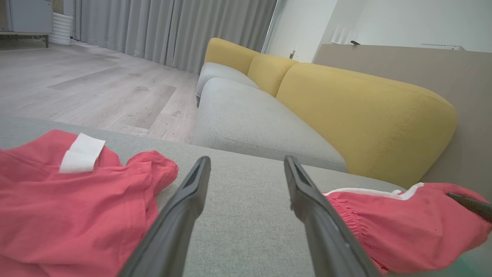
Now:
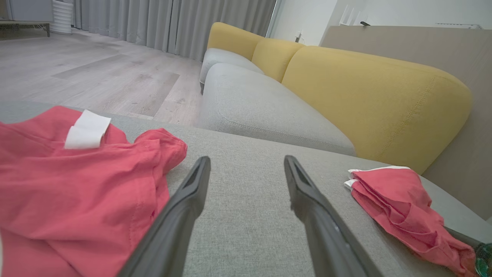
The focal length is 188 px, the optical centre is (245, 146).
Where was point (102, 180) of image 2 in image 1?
[94, 204]
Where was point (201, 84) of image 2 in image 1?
[197, 97]
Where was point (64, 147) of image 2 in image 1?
[59, 171]
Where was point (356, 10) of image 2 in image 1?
[347, 29]
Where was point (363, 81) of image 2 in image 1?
[352, 98]
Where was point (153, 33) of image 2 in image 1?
[151, 46]
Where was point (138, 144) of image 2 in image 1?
[130, 167]
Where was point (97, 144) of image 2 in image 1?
[91, 168]
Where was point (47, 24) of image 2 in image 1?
[46, 36]
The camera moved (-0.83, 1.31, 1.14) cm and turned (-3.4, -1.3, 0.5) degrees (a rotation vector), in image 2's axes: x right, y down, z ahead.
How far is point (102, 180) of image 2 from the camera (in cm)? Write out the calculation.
In image 1: (94, 204)
Lens distortion: too large to triangulate
Depth by eye: about 14.7 cm
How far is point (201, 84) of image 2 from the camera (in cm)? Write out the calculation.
In image 1: (197, 97)
Lens distortion: small
Corrected for the turn = (197, 97) rotated by (3.4, 1.3, -0.5) degrees = (200, 86)
Parallax in y = 86 - 84 = 2 px, too small to triangulate
Depth by eye: about 169.0 cm
